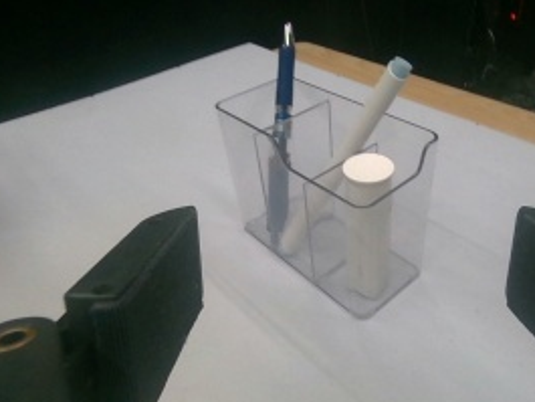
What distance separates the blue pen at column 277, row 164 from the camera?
24.4 centimetres

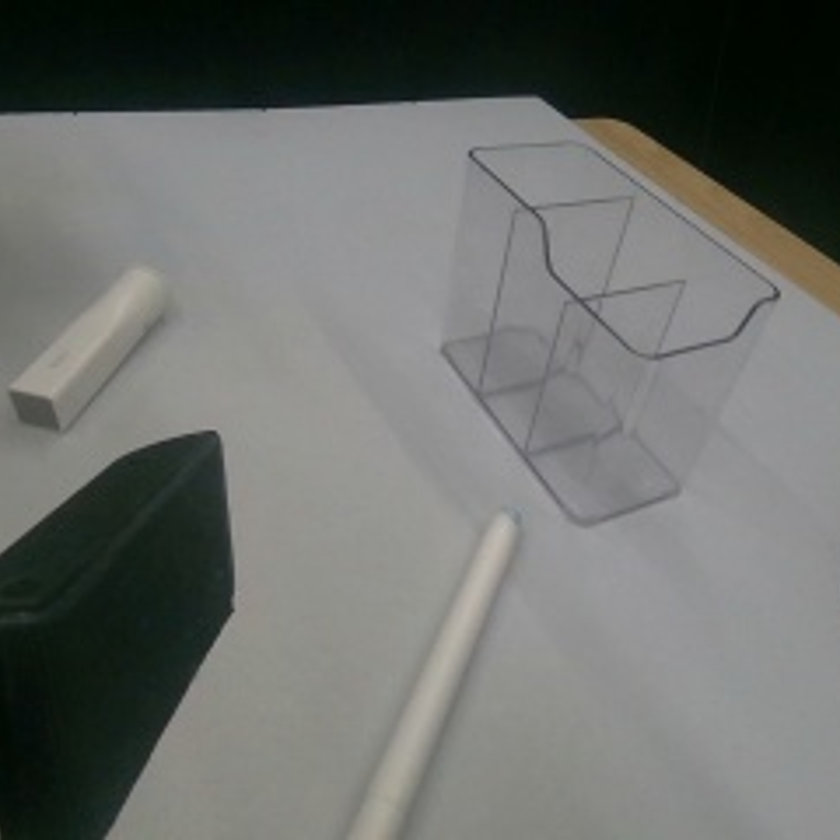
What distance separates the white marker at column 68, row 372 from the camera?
29.6 centimetres

